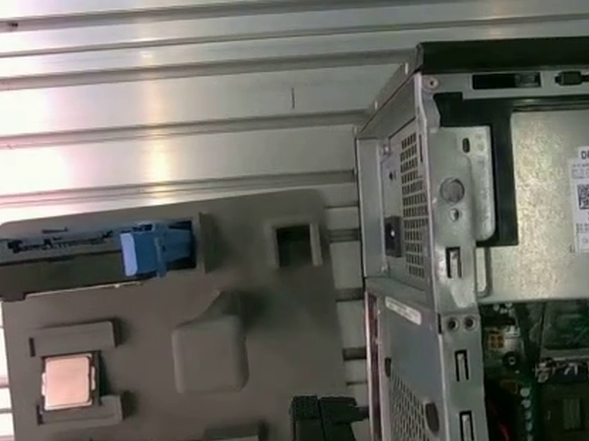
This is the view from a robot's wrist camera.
1. From where this photo was taken, how far away is point [368, 372]? Roughly is fine.
Approximately 0.36 m.
2. Compute the norm of the vector from point [368, 372] to point [95, 233]. Roughly is fine.
I get 0.21 m.
3. depth of point [397, 317]
Roughly is fine.
I'd say 0.28 m.
